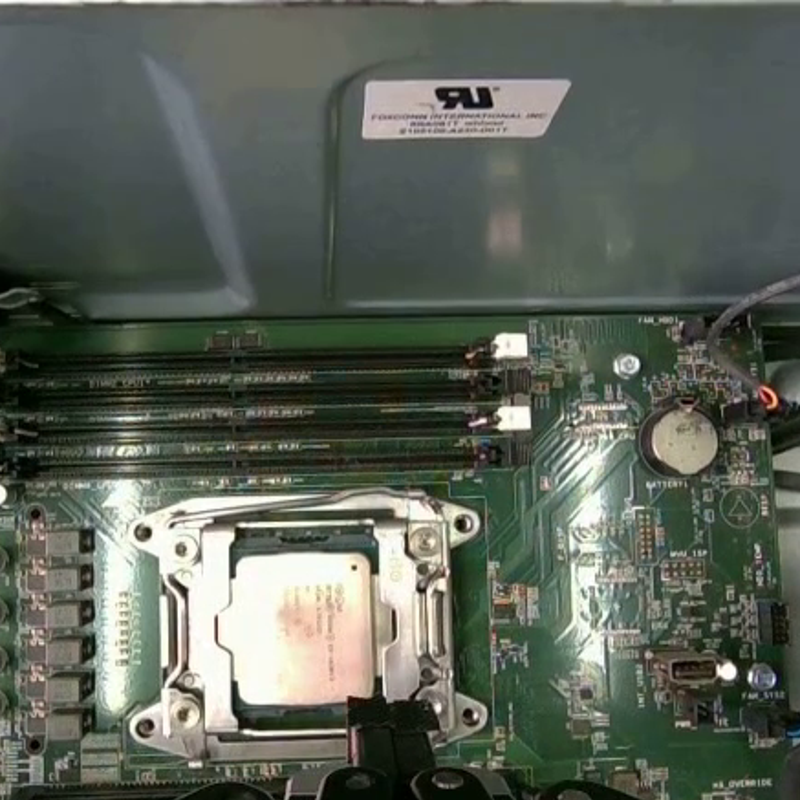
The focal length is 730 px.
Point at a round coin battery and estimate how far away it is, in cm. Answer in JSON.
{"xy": [680, 440], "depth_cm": 21.3}
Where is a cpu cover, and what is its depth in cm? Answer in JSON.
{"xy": [200, 641], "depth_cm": 20.4}
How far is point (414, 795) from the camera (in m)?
0.11
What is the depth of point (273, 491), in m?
0.21
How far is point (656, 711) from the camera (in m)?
0.21
